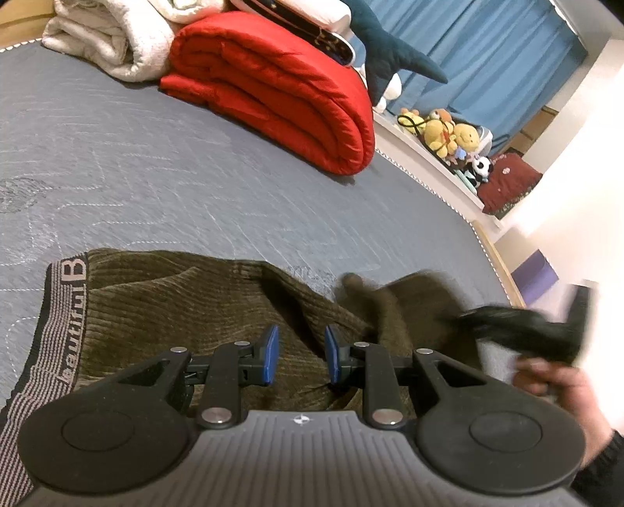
Am I right that the spot at (72, 318) is closer to the camera than the spot at (185, 297), or not?
Yes
By how much does the camera's distance to the spot at (403, 143) exceed its distance to the spot at (377, 43)? Round it. Spell it out.
Fifty-three centimetres
Does the camera see the spot at (231, 281) from a shorter distance than the spot at (446, 125)?
Yes
distance from camera to the spot at (348, 260)? Round it. Spell it out.
Fifty-two centimetres
Estimate the true distance between the spot at (348, 260) and the spot at (403, 143). Round it. Spell it out.
Ninety-one centimetres
